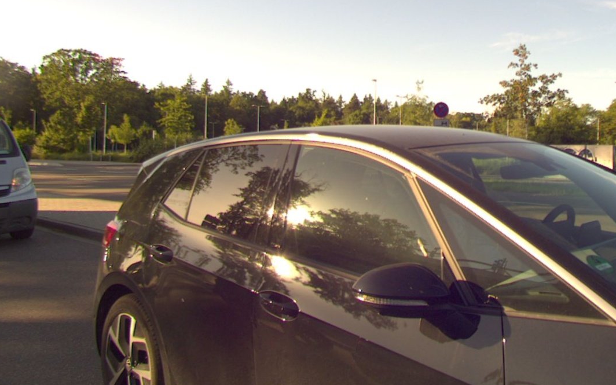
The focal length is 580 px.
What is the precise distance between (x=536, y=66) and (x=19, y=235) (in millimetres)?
24713

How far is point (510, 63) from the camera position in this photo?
27.7 m

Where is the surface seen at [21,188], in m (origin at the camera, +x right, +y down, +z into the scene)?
(-4.22, -0.10, 9.51)

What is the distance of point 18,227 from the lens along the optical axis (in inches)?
372

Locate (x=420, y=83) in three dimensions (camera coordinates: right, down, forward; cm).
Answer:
(1111, -1022, 5423)

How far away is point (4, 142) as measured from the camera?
10.1 meters

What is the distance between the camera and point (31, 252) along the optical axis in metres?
8.80

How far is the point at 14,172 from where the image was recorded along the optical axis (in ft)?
31.4

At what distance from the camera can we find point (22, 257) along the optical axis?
27.6ft

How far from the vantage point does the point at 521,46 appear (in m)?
27.1

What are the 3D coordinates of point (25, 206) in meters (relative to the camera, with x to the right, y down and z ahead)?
(-4.12, 0.17, 9.43)

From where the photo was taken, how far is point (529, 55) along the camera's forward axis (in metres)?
26.7

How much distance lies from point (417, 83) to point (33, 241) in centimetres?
4812

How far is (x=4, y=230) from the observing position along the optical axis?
9.22 metres
